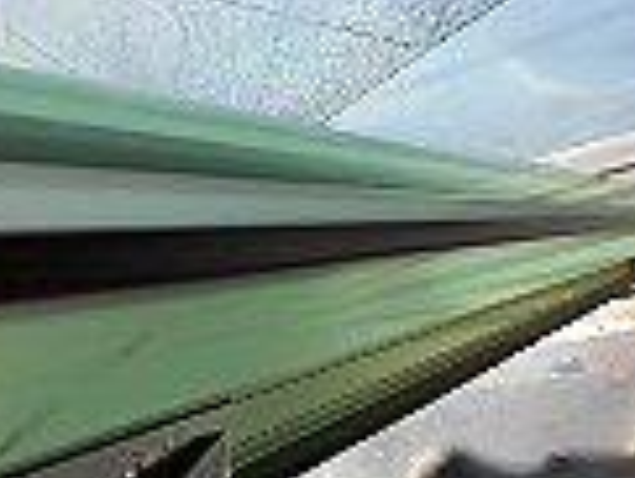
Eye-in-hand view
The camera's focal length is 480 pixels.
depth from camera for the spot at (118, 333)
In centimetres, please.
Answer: 14.2
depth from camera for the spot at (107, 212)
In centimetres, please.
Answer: 14.0
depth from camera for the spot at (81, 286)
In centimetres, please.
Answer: 12.8
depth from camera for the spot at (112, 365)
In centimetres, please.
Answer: 14.4
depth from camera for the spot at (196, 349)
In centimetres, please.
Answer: 16.2
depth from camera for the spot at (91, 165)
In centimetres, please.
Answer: 15.8
